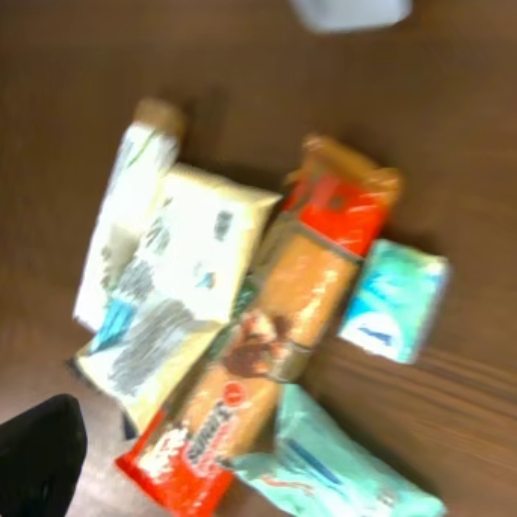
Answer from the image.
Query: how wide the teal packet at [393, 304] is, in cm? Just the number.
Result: 5.6
